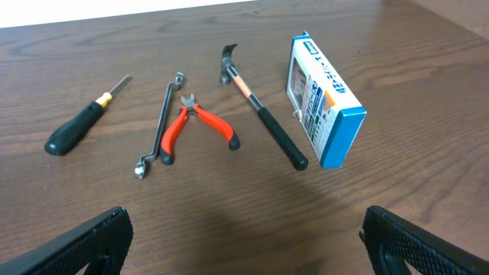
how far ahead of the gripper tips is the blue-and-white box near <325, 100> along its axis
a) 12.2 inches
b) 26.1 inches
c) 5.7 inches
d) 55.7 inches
c) 5.7 inches
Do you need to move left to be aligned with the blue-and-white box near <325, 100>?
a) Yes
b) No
b) No
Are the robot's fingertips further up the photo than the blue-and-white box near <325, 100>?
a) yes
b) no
b) no
